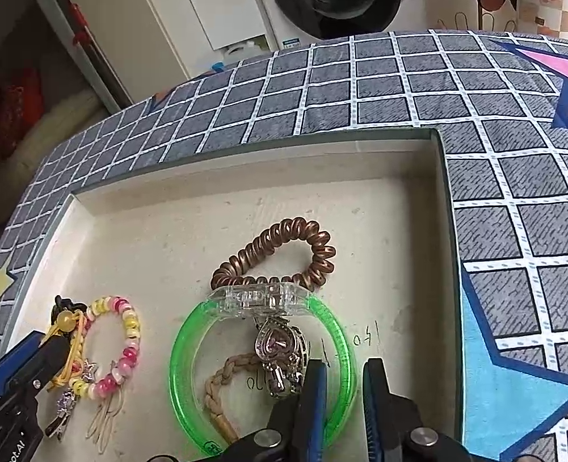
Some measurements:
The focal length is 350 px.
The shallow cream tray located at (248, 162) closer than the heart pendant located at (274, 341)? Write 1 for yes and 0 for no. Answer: 0
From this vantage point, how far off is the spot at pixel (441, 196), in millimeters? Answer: 153 millimeters from the camera.
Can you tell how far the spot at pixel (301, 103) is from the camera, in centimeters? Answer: Maybe 28.0 centimeters.
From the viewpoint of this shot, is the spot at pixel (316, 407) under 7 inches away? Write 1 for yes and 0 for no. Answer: 1
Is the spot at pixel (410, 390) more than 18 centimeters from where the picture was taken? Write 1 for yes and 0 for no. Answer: 0
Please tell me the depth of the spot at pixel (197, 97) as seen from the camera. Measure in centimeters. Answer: 36.3 centimeters or so.
